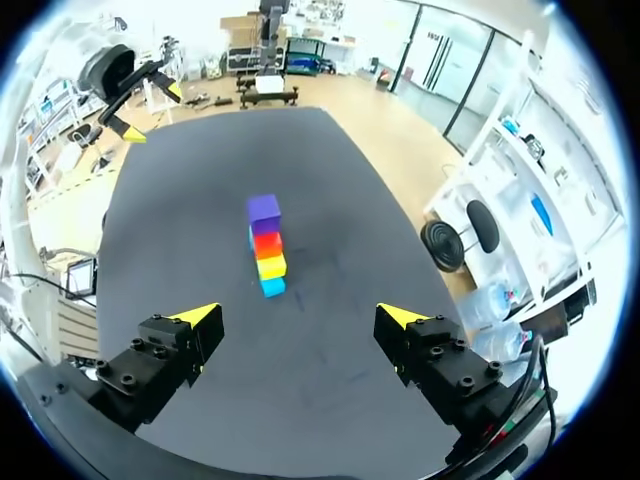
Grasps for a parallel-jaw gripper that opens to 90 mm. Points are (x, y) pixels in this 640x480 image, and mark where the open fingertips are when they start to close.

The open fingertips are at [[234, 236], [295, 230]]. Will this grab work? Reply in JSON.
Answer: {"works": true}

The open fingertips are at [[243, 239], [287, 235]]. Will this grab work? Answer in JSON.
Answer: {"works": true}

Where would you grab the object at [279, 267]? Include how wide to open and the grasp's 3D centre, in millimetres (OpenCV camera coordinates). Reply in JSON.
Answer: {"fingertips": [[242, 238], [288, 230]], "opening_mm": 55, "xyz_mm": [-48, 1, 244]}

